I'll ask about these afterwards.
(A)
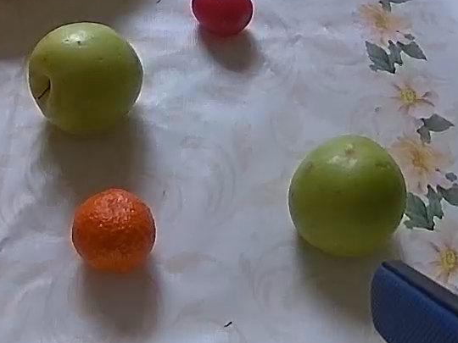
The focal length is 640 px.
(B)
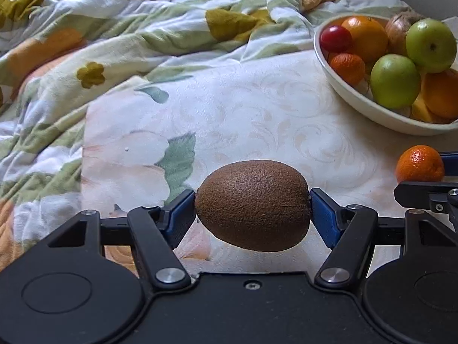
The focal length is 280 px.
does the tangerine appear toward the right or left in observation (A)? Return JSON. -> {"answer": "left"}
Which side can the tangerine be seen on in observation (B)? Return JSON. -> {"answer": "right"}
